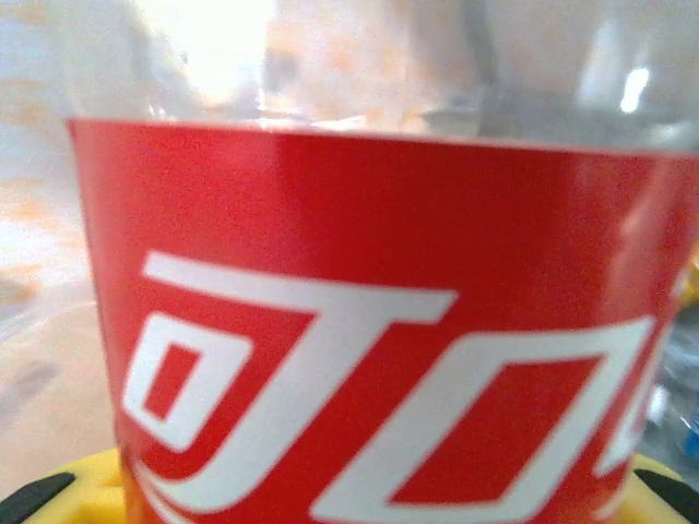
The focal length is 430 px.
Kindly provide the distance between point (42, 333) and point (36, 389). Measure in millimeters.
about 64 millimeters
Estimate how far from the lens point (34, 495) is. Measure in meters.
about 0.060 meters
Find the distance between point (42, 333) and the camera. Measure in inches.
about 13.8 inches
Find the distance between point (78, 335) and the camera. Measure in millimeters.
about 361 millimeters
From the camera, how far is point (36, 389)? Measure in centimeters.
about 37.7 centimeters
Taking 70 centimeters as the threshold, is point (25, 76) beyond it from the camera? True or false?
false
